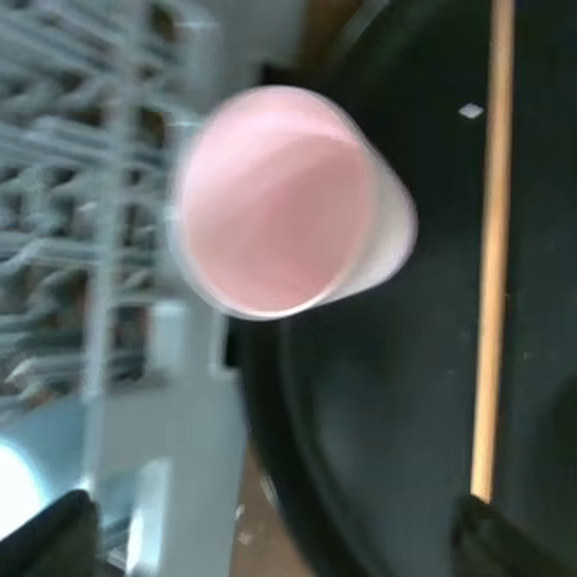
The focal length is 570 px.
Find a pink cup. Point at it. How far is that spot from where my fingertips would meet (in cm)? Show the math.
Where the fingertips would meet: pixel (268, 522), depth ≈ 9.5 cm
Pink cup: pixel (296, 224), depth ≈ 21.6 cm
Ahead = object depth − fingertip depth = 21.6 − 9.5 = 12.1 cm
Right of the fingertips ≈ 1.0 cm
Down from the fingertips ≈ -6.9 cm
Distance = √(ahead² + right² + down²) = √(12.1² + 1.0² + (-6.9)²) = 14.0 cm
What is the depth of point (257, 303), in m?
0.19
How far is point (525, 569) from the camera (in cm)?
6.7
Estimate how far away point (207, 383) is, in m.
0.27
